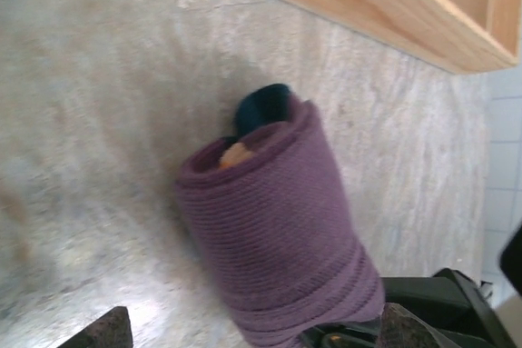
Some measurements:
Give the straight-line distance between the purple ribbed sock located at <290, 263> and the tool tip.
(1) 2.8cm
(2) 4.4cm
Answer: (1)
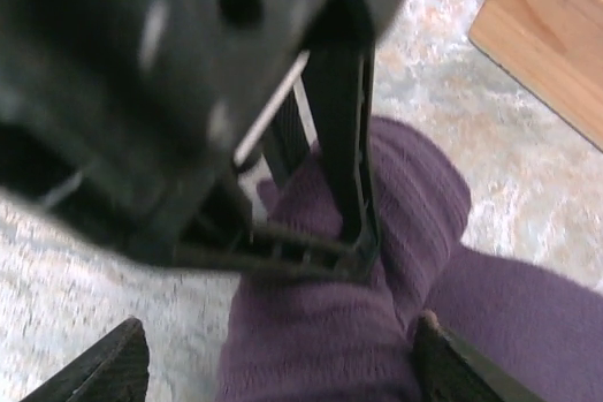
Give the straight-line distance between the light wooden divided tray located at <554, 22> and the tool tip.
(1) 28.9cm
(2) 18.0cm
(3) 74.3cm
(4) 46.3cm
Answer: (2)
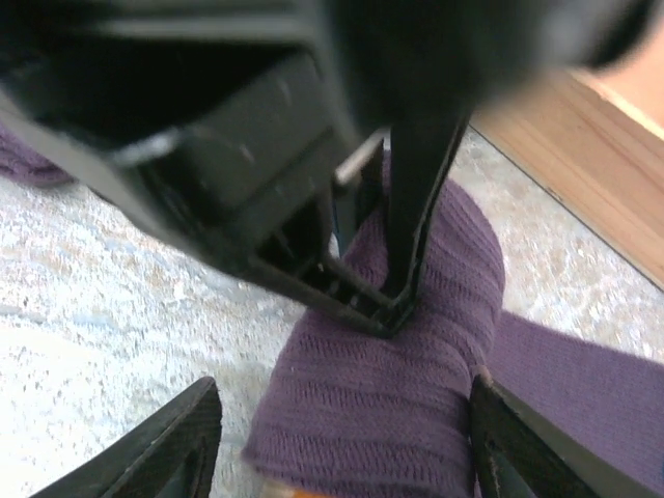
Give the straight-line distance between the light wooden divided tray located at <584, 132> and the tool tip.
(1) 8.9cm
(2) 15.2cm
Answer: (2)
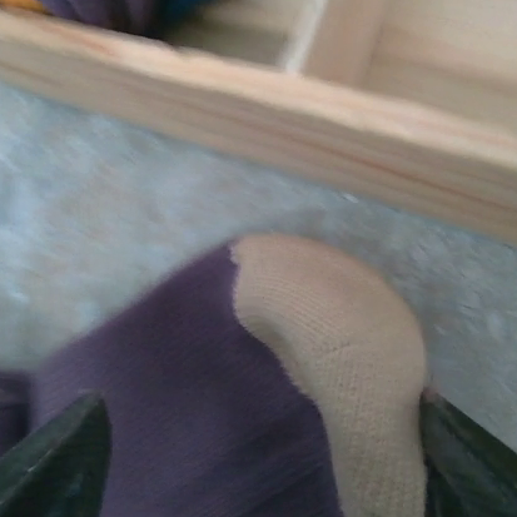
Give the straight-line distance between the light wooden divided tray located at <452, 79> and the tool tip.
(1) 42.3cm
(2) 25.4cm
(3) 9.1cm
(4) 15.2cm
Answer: (3)
